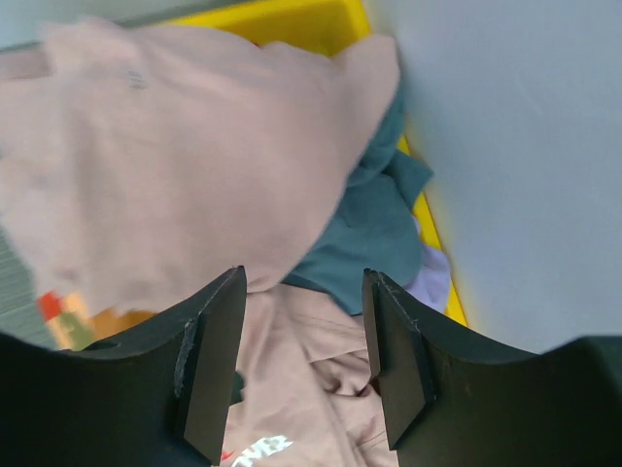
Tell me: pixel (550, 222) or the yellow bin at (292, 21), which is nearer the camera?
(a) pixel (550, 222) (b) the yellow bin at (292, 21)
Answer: (a)
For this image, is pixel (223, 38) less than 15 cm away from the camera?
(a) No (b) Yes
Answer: (a)
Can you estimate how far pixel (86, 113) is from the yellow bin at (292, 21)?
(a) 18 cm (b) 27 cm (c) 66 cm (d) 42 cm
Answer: (a)
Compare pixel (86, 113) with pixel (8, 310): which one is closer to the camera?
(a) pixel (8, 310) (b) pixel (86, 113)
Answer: (b)
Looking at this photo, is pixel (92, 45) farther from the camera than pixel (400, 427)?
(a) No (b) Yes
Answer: (b)
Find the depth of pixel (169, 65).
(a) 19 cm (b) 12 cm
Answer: (a)
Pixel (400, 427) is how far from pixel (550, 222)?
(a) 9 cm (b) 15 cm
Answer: (b)
